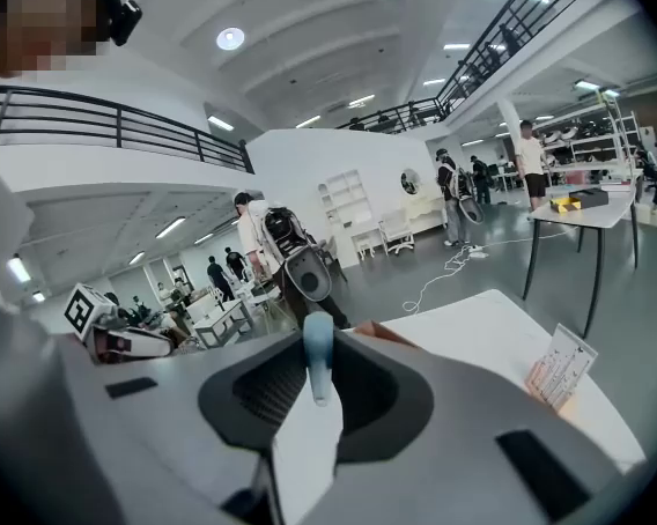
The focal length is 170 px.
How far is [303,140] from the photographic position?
3.323m

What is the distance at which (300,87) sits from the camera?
3877mm

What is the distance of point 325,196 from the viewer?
3591 mm

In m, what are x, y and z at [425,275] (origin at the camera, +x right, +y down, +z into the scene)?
(1.279, 0.189, 2.162)

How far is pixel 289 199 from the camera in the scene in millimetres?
3710

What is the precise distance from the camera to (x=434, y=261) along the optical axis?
94.18 inches

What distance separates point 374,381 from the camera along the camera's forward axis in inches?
2.56

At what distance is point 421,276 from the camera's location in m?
2.184

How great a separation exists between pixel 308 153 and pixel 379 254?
2.721 m

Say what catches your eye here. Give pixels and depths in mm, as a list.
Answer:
- box (385, 333): 411 mm

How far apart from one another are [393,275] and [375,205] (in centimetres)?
173.6

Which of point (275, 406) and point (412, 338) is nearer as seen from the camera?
point (275, 406)

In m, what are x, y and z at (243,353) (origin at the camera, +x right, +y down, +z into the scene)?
(-0.038, 0.041, 0.069)

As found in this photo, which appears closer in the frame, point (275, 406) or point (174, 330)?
point (275, 406)

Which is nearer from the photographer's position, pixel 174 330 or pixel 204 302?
pixel 174 330

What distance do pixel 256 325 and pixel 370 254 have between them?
2623 millimetres

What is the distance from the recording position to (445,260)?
2.259 meters

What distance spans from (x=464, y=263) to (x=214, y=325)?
332.6 centimetres
